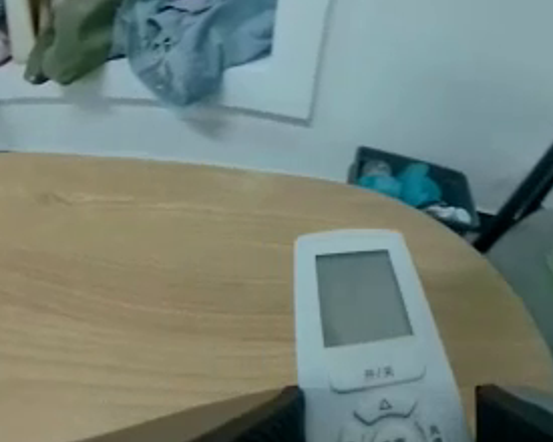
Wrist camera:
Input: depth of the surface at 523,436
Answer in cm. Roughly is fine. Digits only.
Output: 4
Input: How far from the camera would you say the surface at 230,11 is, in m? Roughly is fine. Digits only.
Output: 0.65
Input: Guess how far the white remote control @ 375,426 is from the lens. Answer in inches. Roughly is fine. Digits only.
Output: 3
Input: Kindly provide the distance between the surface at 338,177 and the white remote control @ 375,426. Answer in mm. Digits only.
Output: 756
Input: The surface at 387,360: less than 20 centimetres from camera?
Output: yes
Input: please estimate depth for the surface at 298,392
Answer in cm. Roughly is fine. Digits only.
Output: 9
